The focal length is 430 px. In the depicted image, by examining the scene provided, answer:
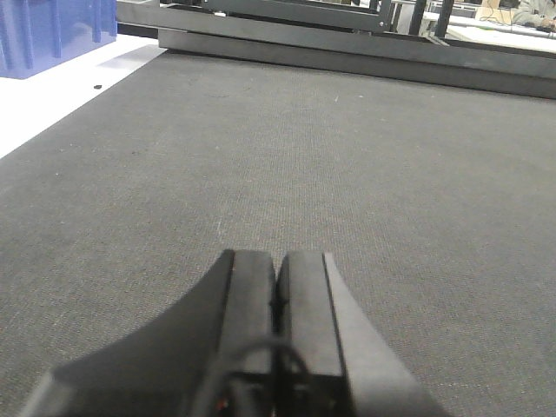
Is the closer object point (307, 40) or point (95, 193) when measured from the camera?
point (95, 193)

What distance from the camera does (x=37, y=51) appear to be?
0.801 metres

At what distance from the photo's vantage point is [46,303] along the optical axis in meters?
0.269

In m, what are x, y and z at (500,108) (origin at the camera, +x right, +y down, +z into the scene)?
(0.453, -0.158, 0.842)

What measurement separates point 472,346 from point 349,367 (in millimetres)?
246

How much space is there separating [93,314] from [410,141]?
0.495 m

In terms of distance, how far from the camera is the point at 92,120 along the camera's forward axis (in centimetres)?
57.0

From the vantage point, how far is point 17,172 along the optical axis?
0.424m

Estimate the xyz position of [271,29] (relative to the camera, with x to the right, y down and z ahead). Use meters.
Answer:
(0.008, -0.352, 0.944)

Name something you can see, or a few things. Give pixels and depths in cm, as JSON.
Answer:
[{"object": "blue crate", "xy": [52, 36], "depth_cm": 84.8}]

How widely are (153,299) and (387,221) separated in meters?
0.232

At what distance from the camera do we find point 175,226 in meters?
0.362

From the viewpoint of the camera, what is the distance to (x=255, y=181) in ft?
1.499

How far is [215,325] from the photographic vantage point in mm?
83

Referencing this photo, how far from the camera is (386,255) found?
356 mm

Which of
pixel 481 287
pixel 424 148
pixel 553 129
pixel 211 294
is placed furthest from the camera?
pixel 553 129

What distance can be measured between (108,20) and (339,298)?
1.222 meters

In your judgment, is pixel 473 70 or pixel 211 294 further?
pixel 473 70
